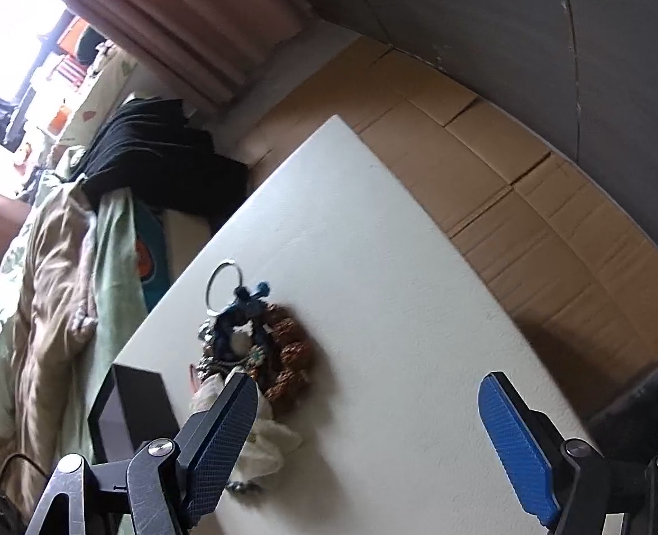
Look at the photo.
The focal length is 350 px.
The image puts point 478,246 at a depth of 24 inches.
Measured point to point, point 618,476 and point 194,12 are 66 inches apart.
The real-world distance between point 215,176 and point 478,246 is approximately 32 inches.
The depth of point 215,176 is 41 inches.
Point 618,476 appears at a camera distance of 2 inches.
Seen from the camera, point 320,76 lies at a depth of 46 inches.
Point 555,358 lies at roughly 19 inches from the camera.
